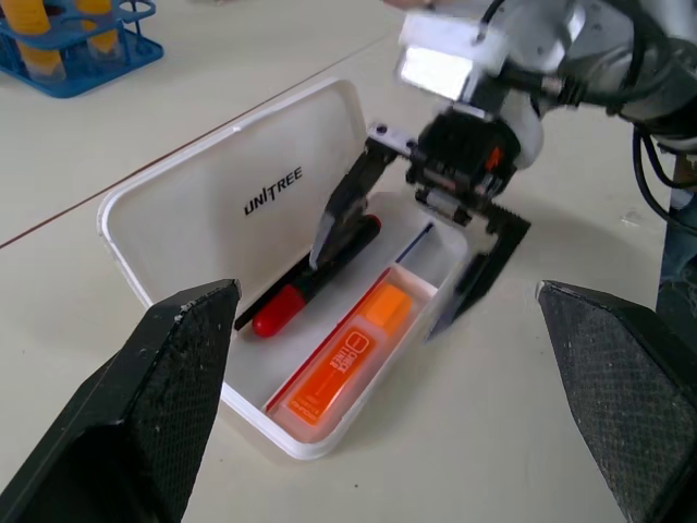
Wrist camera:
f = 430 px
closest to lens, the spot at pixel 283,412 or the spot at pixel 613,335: spot at pixel 613,335
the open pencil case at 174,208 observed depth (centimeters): 21
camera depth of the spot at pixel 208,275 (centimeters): 23
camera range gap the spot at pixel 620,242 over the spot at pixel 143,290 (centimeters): 18
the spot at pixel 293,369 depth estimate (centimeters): 25
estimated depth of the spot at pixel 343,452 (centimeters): 23
